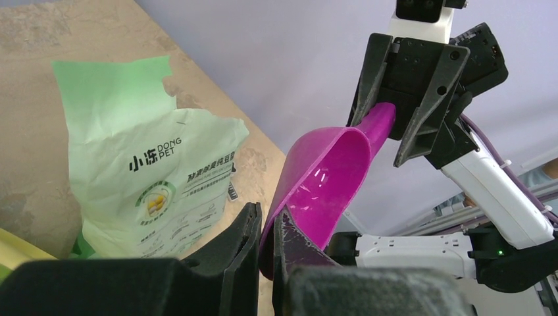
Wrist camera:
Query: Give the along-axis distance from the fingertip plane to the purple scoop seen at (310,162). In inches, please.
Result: 0.5in.
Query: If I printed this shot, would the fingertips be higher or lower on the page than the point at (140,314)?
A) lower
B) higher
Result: B
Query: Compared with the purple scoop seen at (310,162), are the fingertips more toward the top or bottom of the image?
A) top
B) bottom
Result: B
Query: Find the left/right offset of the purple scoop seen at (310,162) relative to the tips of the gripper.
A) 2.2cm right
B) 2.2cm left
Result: A
